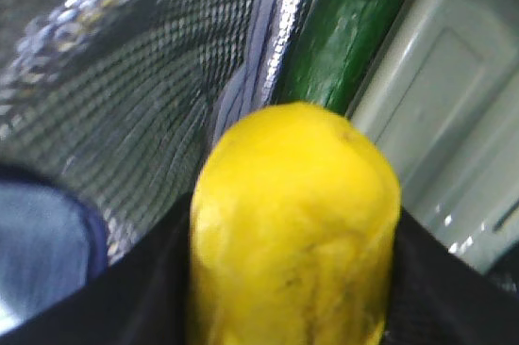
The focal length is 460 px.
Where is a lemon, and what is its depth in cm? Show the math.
Position in the image: (296, 204)
Opposite edges: (191, 233), (393, 240)
Size in the image = √((393 − 191)² + (240 − 233)²) = 202 px
Real size ≈ 4.0 cm
Depth = focal length × real size / size in the image = 460 × 4.0 / 202 = 9.1 cm
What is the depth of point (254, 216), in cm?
8.5
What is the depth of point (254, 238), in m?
0.085
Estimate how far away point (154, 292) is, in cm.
7.6
